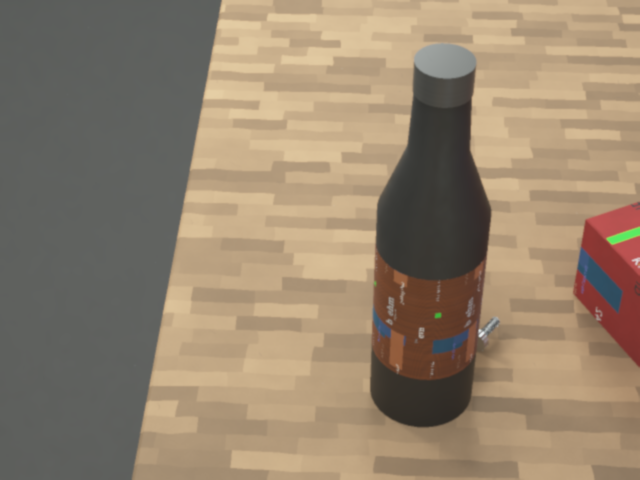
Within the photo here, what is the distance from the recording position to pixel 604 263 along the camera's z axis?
2.721ft

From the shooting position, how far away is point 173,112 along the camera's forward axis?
2454 mm

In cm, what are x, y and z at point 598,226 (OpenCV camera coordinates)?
(16.7, -0.8, 82.9)

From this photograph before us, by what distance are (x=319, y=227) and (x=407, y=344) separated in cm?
19.1

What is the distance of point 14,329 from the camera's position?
2046mm

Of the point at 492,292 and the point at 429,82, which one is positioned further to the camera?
the point at 492,292

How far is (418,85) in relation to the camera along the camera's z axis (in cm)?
66.3

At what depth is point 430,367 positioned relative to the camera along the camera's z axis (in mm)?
760

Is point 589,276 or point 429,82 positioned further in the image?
point 589,276

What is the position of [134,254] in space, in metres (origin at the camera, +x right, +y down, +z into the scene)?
(-0.291, 0.023, 2.171)

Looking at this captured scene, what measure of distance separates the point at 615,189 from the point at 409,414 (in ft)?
0.866

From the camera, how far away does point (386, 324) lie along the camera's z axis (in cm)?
75.3

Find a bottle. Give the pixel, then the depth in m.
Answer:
[431,252], 0.704 m

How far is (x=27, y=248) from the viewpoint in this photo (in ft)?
7.155

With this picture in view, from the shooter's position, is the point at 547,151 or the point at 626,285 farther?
the point at 547,151

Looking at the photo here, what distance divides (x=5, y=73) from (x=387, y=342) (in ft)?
6.300

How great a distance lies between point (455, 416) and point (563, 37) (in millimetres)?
416

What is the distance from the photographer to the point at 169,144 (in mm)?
2384
